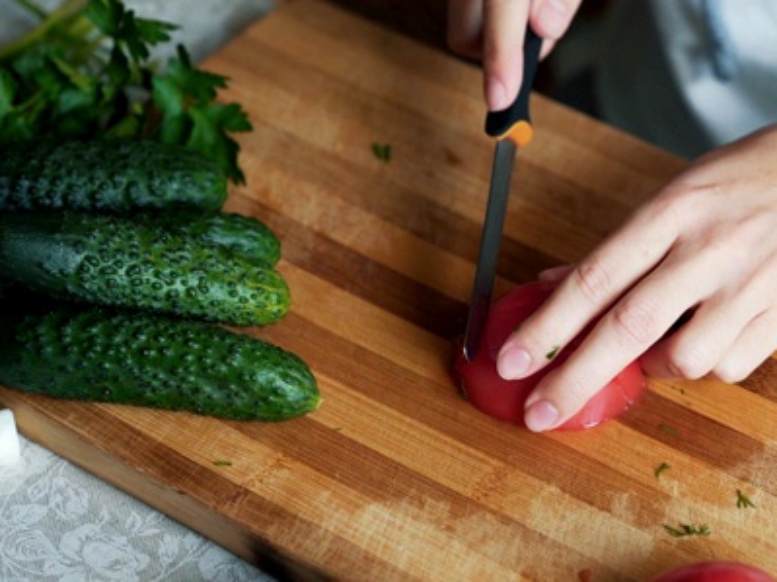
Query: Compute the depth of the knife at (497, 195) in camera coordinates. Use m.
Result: 0.730 m
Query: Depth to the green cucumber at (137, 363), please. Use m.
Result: 0.702 m
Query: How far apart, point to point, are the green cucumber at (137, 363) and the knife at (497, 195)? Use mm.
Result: 138 mm
